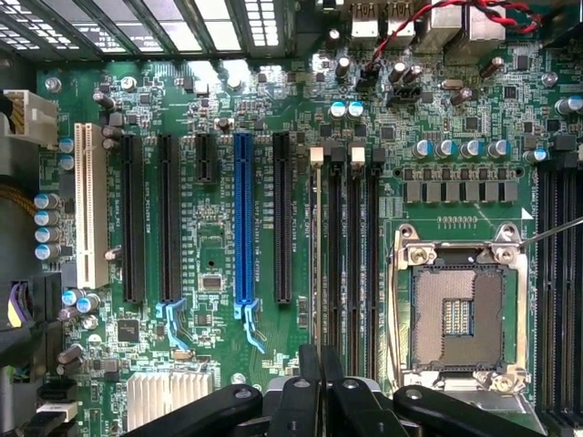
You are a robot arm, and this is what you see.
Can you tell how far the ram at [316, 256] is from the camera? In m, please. 0.196 m.
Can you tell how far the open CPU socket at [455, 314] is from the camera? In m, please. 0.197 m.
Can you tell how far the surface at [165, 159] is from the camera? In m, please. 0.193 m.
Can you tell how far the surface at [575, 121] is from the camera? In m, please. 0.194 m.
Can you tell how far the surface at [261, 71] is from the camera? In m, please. 0.197 m.
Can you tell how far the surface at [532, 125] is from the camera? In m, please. 0.194 m.
